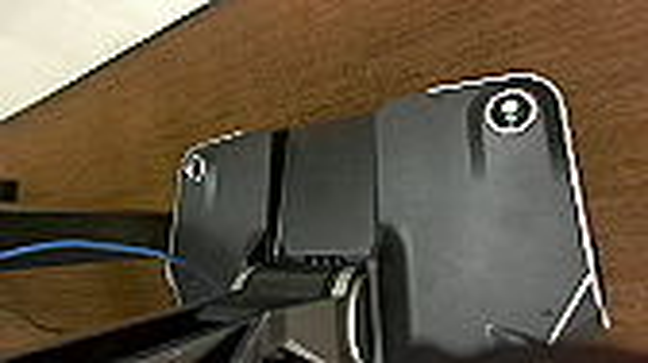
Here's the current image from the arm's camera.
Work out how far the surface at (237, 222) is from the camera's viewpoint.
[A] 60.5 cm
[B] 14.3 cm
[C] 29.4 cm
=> A
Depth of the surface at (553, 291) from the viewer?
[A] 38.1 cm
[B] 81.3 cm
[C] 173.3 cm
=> A
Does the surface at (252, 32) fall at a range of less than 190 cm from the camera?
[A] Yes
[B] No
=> A
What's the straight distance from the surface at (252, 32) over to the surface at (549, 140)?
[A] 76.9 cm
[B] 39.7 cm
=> A
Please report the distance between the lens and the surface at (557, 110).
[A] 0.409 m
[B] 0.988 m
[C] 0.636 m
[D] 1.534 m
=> A
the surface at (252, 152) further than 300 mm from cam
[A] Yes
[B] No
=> A
